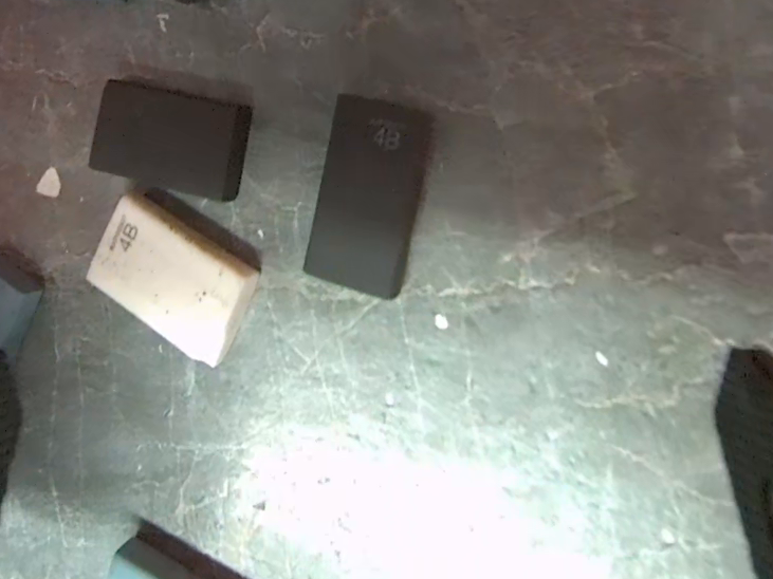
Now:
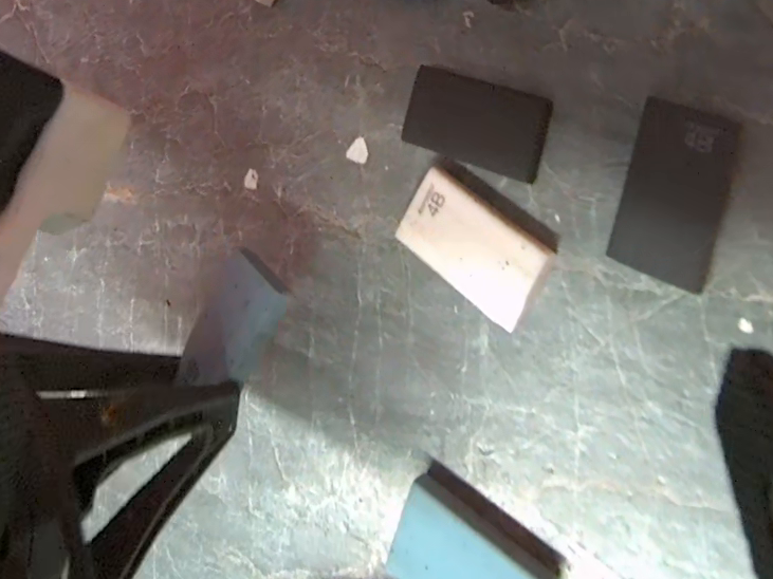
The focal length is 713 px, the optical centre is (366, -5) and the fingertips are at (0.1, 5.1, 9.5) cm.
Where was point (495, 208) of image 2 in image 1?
[194, 232]
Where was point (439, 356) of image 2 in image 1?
[144, 404]
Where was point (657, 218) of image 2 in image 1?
[354, 222]
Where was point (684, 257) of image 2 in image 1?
[381, 259]
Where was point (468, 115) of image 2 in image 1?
[161, 132]
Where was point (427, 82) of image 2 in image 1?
[115, 99]
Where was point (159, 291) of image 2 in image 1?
out of view
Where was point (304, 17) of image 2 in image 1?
out of view
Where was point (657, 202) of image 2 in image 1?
[353, 205]
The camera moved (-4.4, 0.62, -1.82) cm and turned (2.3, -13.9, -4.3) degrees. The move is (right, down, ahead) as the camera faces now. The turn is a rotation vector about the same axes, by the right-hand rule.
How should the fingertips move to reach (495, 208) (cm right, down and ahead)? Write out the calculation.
In image 1: (194, 232)
Lens distortion: small
With the camera's turn undone = (194, 232) rotated by (-2.3, 13.9, 4.3) degrees = (351, 249)
Shift in x = 351 - 495 = -144 px
Pixels from centre = 351 - 366 = -15 px
Depth = (focal length × move right - pixels from centre × move ahead) / shift = (713 × (-4.4) - (-15) × (-1.82)) / (-144) = (-3137.2 - 27.3) / (-144) = -3164.5 / (-144) = 22.0 cm
Right of the camera ≈ 4.0 cm
Down from the camera ≈ 6.1 cm
From the fingertips = (right, down, depth) - fingertips = (4.0, 6.1, 22.0) - (0.1, 5.1, 9.5) = (3.9, 1.0, 12.5) cm
Would closing now pinch that exact spot? no
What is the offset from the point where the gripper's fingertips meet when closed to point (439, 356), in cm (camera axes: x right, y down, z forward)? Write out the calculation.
In image 1: (144, 404)
Lens distortion: small
With the camera's turn undone = (144, 404) rotated by (-2.3, 13.9, 4.3) degrees = (291, 410)
Shift in x = 291 - 439 = -148 px
Pixels from centre = 291 - 366 = -75 px
Depth = (focal length × move right - pixels from centre × move ahead) / shift = (713 × (-4.4) - (-75) × (-1.82)) / (-148) = (-3137.2 - 136.5) / (-148) = -3273.7 / (-148) = 22.1 cm
Right of the camera ≈ 2.3 cm
Down from the camera ≈ 10.5 cm
From the fingertips = (right, down, depth) - fingertips = (2.3, 10.5, 22.1) - (0.1, 5.1, 9.5) = (2.2, 5.4, 12.6) cm
Would closing now pinch that exact spot? no
